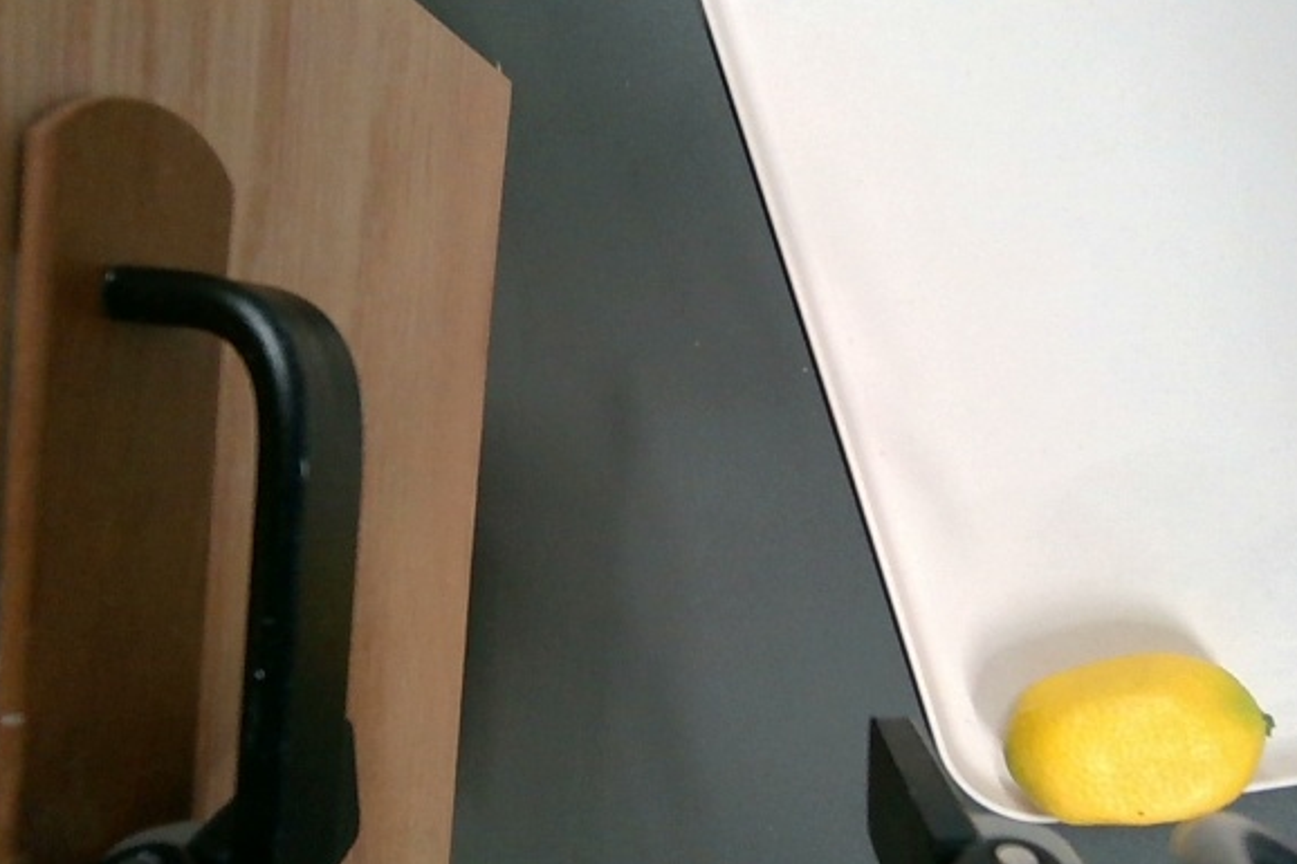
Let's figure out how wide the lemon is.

~5.4 centimetres.

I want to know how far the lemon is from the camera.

~27.7 centimetres.

